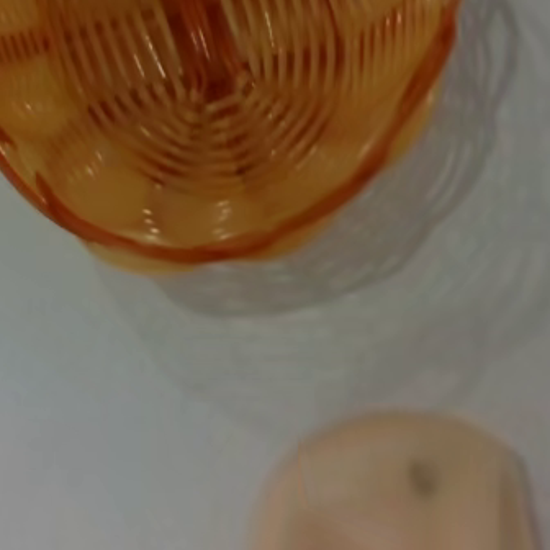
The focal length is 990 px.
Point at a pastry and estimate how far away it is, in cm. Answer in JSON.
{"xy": [396, 496], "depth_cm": 23.2}
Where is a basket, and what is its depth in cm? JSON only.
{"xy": [177, 18], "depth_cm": 26.7}
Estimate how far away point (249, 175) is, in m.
0.244
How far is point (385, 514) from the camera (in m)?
0.231
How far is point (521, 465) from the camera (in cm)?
23.7
